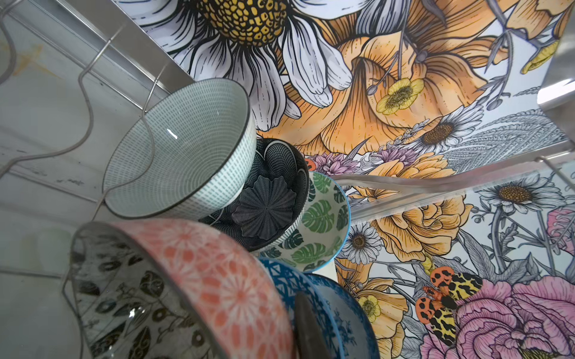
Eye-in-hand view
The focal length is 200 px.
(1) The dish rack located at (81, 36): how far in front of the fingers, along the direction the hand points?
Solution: That'd be 144mm.
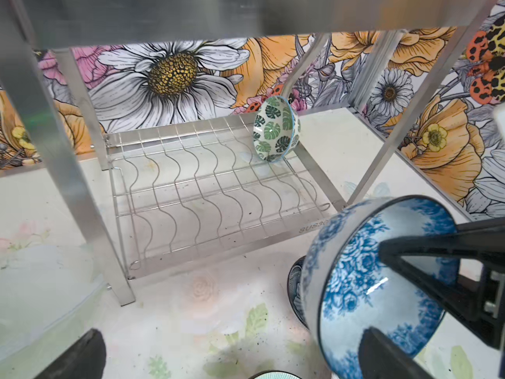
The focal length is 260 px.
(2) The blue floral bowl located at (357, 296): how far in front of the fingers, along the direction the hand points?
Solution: That'd be 87mm.
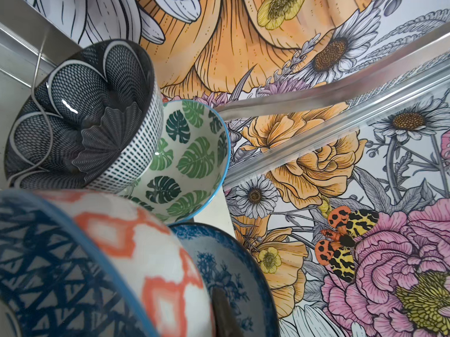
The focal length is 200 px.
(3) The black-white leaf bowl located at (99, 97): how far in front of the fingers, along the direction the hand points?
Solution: That'd be 118mm.
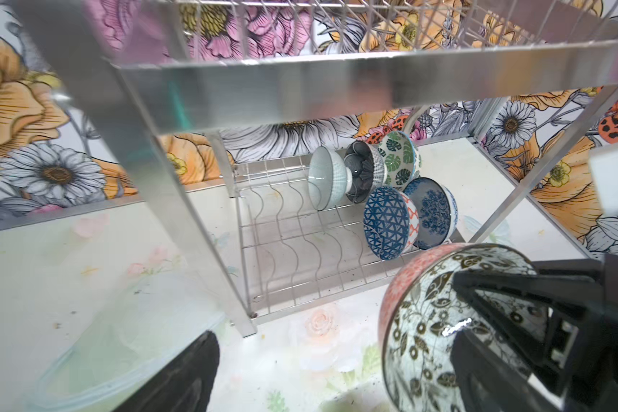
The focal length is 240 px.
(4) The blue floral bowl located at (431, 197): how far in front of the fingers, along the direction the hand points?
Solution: That'd be 352mm.
